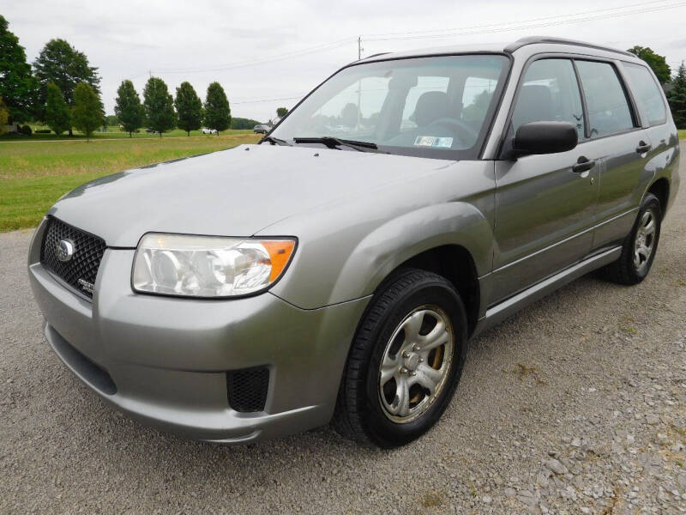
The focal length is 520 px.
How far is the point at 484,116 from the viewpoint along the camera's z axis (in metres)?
2.63

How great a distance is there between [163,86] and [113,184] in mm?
76115

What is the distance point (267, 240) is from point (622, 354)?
2411 millimetres

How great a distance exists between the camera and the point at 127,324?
5.75 ft

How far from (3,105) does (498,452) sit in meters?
58.4

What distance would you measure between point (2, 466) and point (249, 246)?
1493 mm

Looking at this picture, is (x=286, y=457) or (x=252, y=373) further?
(x=286, y=457)

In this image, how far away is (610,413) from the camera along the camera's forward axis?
8.19ft

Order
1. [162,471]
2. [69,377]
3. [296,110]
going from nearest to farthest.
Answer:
[162,471], [69,377], [296,110]

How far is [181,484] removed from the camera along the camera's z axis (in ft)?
6.83

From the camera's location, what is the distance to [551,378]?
285 centimetres

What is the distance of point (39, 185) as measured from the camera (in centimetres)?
1057

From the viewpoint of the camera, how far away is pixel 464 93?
279 cm

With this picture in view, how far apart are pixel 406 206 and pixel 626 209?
93.6 inches

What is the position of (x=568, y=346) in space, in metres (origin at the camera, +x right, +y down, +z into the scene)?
(1.40, 0.55, 3.22)

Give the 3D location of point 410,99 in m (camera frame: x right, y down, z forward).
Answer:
(0.39, -0.91, 3.02)

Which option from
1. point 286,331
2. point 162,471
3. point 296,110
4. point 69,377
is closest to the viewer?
point 286,331

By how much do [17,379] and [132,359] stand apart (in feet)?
5.11

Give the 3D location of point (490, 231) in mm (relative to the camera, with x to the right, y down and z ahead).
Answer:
(701, -125, 2479)

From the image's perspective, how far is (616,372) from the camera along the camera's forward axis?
9.47ft

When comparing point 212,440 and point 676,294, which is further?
point 676,294

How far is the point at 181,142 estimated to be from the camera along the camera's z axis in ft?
153

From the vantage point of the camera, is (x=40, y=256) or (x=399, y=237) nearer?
(x=399, y=237)
